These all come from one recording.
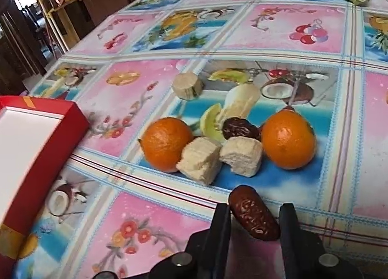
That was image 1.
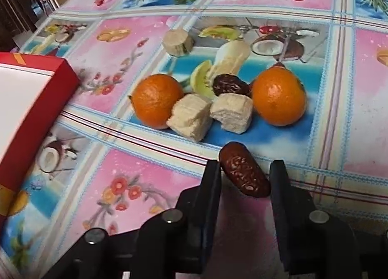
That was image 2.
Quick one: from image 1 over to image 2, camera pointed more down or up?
down
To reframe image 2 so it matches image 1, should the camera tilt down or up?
up
